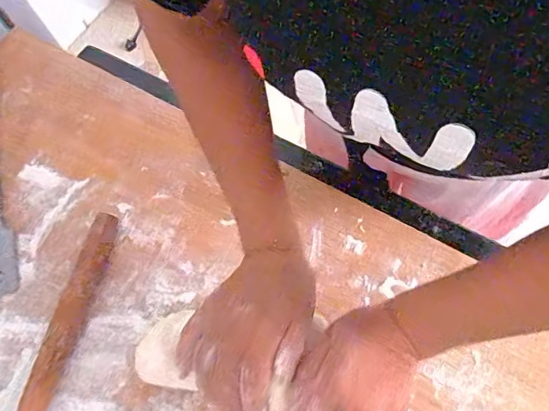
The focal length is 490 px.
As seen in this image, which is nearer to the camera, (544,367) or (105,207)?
(544,367)

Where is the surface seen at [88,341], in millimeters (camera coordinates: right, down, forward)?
(-186, 136, 514)

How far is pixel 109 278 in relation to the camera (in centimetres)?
53.8

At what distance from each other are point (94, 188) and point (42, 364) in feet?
0.634

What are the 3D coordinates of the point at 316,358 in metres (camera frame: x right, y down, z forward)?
(0.035, 0.121, 0.392)

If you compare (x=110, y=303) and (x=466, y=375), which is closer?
(x=466, y=375)

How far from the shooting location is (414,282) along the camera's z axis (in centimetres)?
50.5

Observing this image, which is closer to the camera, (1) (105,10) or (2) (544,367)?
(2) (544,367)

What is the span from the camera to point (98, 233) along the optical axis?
1.806 feet

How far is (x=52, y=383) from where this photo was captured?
0.495 metres

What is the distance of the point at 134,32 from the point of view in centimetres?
183.9

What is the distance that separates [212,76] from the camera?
0.403 meters

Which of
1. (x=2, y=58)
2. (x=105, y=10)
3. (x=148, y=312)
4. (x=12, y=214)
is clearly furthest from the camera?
(x=105, y=10)

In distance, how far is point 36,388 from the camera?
0.486m

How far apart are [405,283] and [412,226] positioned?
65 millimetres

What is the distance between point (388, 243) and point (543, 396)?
0.677ft

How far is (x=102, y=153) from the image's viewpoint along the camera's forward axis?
1.956ft

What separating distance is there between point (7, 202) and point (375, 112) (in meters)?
0.496

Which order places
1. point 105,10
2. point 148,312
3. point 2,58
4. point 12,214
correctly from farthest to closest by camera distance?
1. point 105,10
2. point 2,58
3. point 12,214
4. point 148,312

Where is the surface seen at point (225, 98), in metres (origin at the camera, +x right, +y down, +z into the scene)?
(-0.040, -0.091, 0.410)

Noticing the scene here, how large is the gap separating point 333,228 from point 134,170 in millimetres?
243

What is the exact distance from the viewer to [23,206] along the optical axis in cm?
58.2

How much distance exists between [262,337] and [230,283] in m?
0.056
